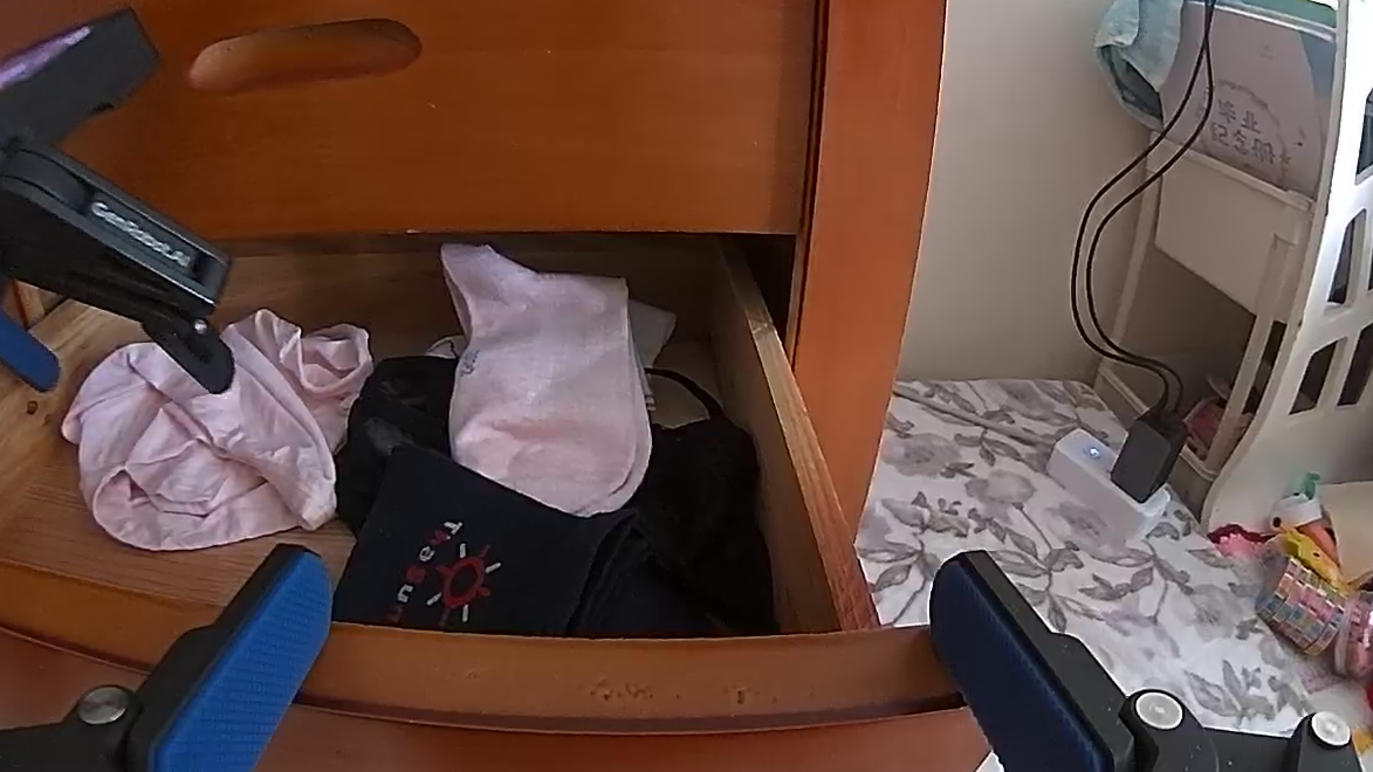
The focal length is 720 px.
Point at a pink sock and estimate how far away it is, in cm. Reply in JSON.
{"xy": [546, 373], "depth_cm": 29.8}
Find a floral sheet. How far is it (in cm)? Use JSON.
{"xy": [1022, 525], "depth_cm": 49.6}
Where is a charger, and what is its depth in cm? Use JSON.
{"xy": [1150, 455], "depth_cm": 45.3}
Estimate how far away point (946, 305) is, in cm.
67.5
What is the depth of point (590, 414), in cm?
28.3
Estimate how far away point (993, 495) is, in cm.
53.0
